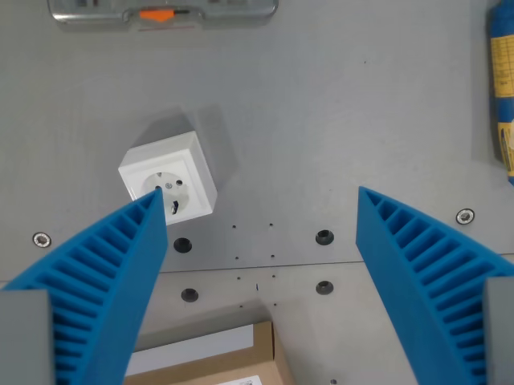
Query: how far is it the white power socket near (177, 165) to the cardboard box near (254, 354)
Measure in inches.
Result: Approx. 8.2 in.
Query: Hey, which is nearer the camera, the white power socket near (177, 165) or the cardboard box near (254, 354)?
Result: The white power socket.
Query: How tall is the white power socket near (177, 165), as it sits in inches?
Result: Approx. 2.0 in.
